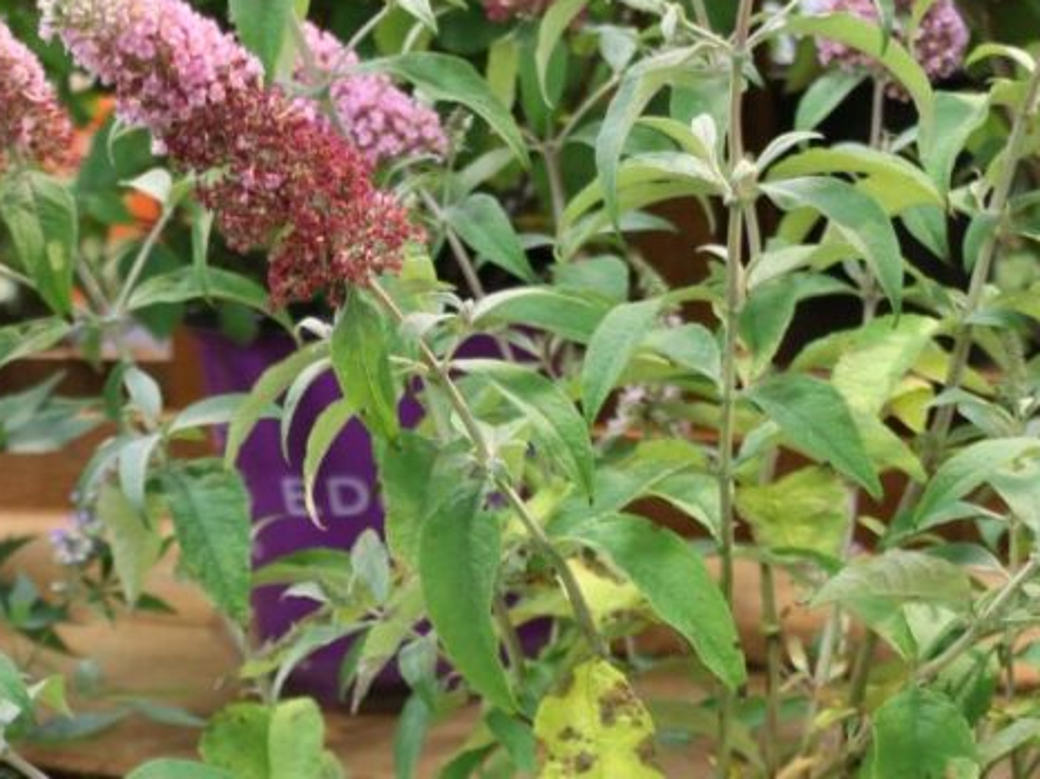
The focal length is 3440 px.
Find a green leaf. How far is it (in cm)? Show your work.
Position in the image: (467, 590)
Edge pixels: (451, 492), (485, 701)
Size in the image = sqrt((485 - 451)**2 + (701 - 492)**2) = 212 px
True size ~ 8.4 cm
Depth = focal length * true size / size in the image = 3440 * 8.4 / 212 = 136.3 cm
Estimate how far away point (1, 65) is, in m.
1.487
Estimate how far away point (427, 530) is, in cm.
136.9
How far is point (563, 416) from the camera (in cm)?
137.4
